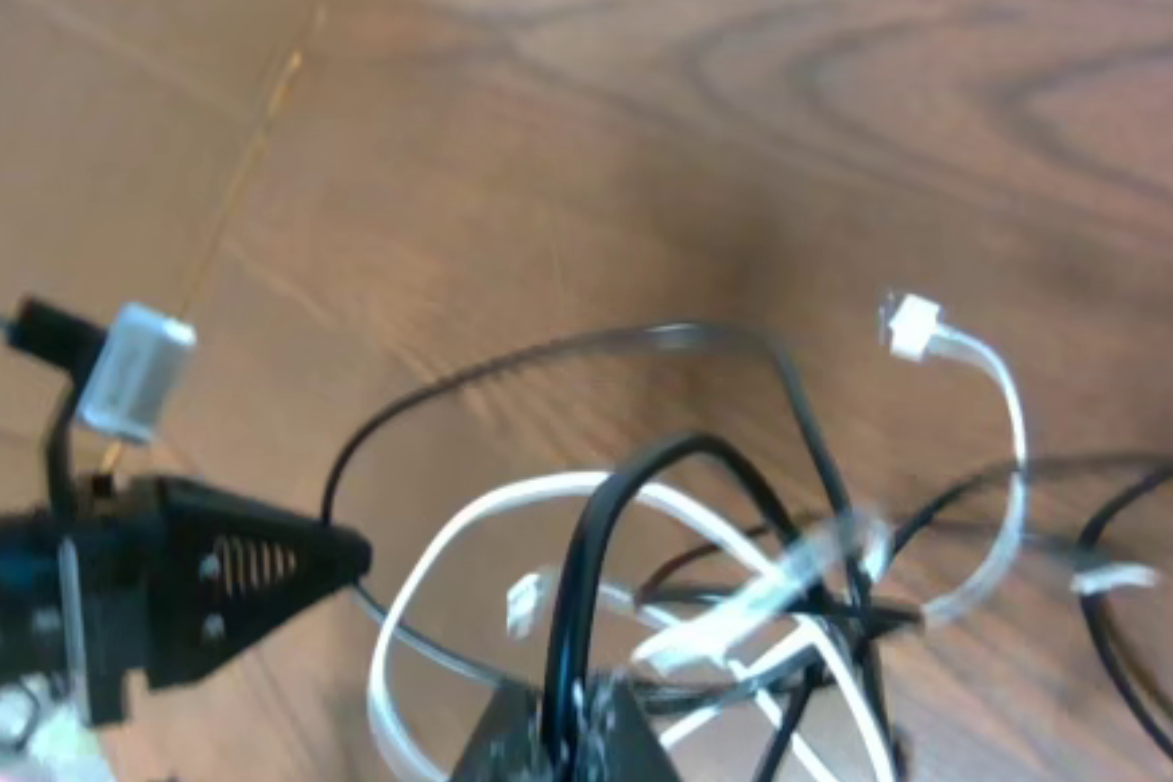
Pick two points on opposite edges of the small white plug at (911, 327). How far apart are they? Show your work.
True size ≈ 2.8 cm
Endpoints: (894, 355), (929, 300)
Size in pixels = √((929 - 894)² + (355 - 300)²) = 65 px
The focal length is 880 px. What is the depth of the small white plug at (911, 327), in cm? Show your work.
Depth = focal length × true size / size in pixels = 880 × 2.8 / 65 = 37.9 cm
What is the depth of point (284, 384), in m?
0.740
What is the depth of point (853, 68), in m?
0.444
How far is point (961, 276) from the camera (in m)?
0.379
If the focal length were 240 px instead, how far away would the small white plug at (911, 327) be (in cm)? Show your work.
Depth = focal length × true size / size in pixels = 240 × 2.8 / 65 = 10.3 cm
